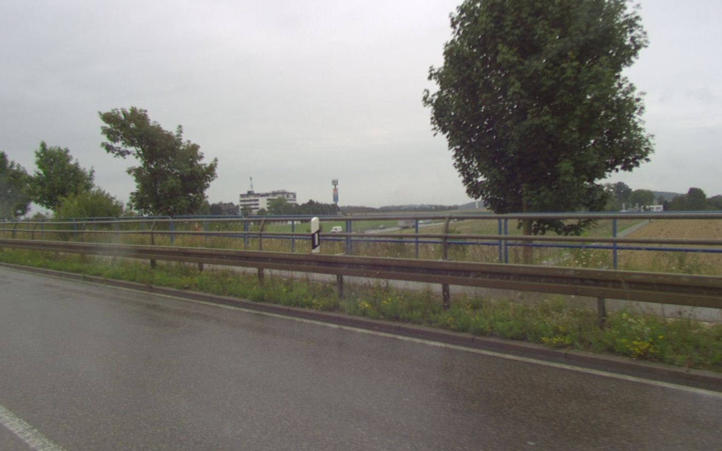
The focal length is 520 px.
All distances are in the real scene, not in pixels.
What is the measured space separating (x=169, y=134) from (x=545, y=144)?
1803 cm

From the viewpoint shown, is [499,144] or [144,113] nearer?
[499,144]

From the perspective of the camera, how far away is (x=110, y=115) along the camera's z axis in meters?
22.6

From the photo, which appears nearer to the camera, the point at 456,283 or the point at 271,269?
the point at 456,283

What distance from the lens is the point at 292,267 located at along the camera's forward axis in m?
8.57

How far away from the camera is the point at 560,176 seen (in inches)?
425

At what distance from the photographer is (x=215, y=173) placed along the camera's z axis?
949 inches

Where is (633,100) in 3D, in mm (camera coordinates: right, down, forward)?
(5625, -2518, 10794)

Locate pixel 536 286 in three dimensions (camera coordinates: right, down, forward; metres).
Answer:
(1.99, 0.67, 5.98)

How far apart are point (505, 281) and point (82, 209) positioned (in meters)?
27.3

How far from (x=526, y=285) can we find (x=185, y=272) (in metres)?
7.73

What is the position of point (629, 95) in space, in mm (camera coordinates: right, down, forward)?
(5576, -2633, 10844)

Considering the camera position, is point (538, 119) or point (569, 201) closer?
point (538, 119)

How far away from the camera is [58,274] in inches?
523

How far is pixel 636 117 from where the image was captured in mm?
11520

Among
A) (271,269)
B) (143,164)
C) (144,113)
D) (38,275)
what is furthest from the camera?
(143,164)

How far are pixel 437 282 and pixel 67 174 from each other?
104 feet

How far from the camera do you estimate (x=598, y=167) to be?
1132cm

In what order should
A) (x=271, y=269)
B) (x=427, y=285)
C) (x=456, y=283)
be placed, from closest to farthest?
(x=456, y=283) < (x=427, y=285) < (x=271, y=269)

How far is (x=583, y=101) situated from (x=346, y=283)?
20.2 ft

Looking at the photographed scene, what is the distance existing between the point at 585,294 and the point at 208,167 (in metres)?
21.0

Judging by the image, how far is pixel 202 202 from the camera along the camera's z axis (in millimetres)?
23954

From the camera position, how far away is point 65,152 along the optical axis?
32660 mm
